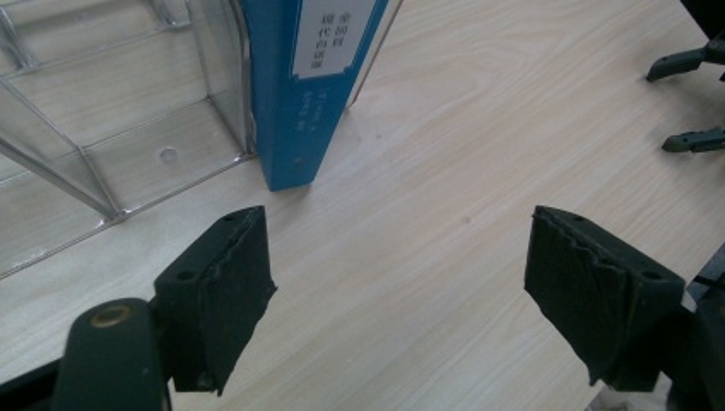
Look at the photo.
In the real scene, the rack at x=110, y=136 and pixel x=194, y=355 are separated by 19.4 centimeters, point to point.
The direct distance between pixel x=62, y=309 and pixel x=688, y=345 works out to 23.8 centimeters.
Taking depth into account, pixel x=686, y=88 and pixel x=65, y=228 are 53.3 centimeters apart.
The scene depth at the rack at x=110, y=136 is 20.8 centimeters.
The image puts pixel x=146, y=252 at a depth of 19.9 centimeters.
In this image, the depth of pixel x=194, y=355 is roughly 6.5 centimeters.
